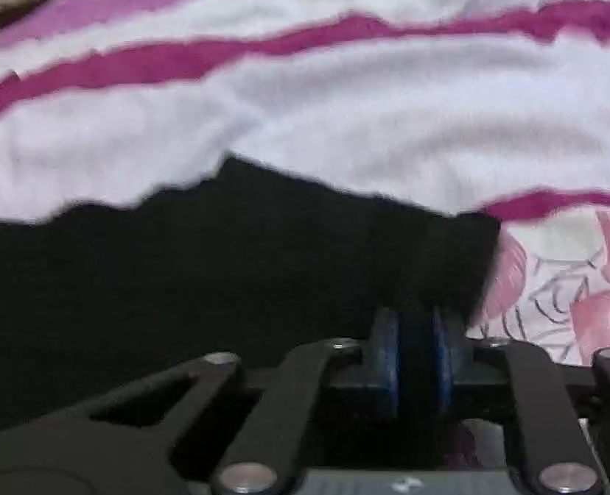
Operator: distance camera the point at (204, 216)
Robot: 8.7 in.
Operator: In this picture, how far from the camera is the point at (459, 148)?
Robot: 9.2 in.
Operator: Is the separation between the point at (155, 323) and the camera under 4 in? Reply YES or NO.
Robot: NO.
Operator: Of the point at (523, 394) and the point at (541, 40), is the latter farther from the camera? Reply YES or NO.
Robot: YES.
